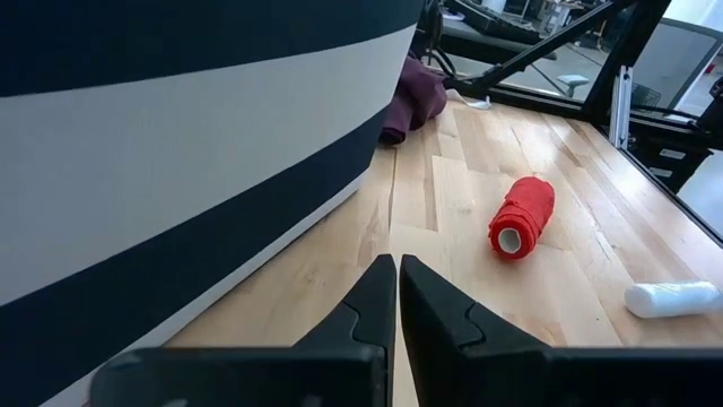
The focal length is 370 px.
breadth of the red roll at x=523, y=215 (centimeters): 4
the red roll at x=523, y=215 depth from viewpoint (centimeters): 31
